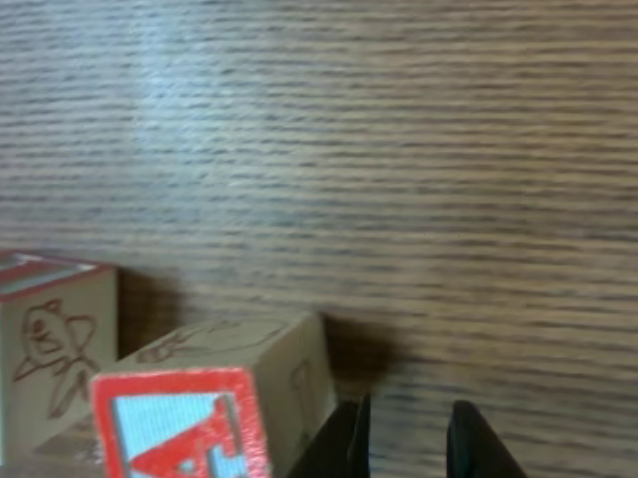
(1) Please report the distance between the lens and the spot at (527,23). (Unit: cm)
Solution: approximately 9 cm
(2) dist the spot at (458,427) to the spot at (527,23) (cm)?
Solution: approximately 7 cm
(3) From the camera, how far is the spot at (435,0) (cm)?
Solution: approximately 10 cm
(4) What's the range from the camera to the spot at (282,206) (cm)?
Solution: approximately 12 cm
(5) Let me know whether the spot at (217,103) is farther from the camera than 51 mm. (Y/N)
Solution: Y
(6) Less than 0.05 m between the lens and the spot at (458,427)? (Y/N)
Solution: N
